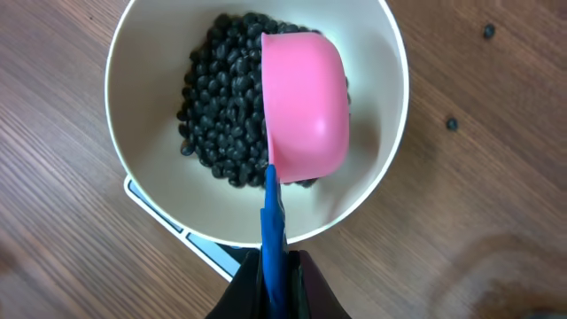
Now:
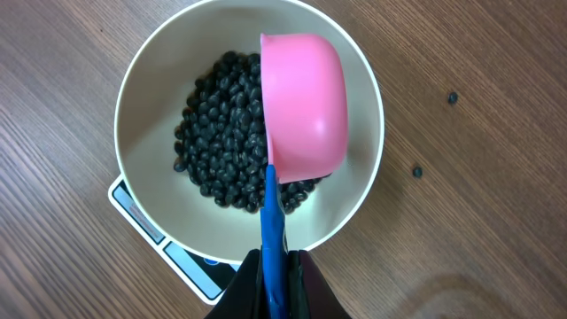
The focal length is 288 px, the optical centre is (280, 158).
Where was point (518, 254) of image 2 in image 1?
out of view
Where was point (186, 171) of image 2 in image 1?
[194, 154]
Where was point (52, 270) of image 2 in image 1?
[87, 267]
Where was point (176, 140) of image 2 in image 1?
[180, 122]
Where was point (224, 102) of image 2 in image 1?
[224, 72]
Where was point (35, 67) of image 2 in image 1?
[35, 68]
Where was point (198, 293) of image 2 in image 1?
[227, 278]
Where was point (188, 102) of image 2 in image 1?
[185, 79]
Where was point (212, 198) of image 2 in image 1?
[225, 180]
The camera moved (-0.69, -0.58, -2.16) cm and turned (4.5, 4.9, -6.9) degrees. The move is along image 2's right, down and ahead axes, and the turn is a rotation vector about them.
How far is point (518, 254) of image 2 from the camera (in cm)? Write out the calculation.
Match in image 1: out of view, so can't triangulate
Depth ≈ 26.0 cm
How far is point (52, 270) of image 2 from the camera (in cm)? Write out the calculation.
Match in image 1: (87, 267)
Lens distortion: small
Corrected for the turn = (87, 267) rotated by (-4.5, -4.9, 6.9) degrees = (27, 274)
Parallax in x = 27 − 52 = -25 px
Pixels from centre = 27 − 280 = -253 px
Depth = (focal length × move right − pixels from centre × move ahead) / parallax = (288 × (-0.69) − (-253) × (-2.16)) / (-25) = (-198.72 − 546.48) / (-25) = -745.2 / (-25) = 29.8 cm
